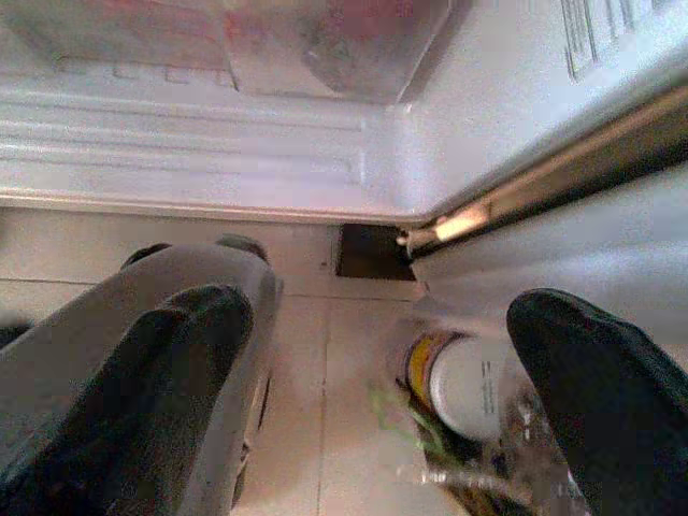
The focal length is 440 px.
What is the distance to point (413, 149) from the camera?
44.2 cm

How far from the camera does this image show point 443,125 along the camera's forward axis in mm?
379

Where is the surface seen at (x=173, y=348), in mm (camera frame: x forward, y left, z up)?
(70, 27, -15)

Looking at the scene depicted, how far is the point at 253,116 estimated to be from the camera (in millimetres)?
452

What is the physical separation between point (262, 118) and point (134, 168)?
5.56 inches

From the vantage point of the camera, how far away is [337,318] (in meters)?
0.55

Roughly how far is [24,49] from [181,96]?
157 mm

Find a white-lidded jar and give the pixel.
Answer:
[468, 388]

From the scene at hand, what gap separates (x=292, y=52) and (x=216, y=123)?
0.362ft

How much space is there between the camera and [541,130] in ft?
0.74

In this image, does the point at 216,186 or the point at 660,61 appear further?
the point at 216,186

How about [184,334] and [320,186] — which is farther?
[320,186]

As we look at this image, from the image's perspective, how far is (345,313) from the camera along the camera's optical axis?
1.800ft

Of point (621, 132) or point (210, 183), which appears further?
point (210, 183)

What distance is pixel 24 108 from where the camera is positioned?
1.439 ft

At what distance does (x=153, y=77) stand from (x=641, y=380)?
1.611 ft

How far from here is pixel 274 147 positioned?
455 millimetres

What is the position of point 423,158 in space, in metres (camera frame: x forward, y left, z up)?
(0.429, -0.078, 0.094)
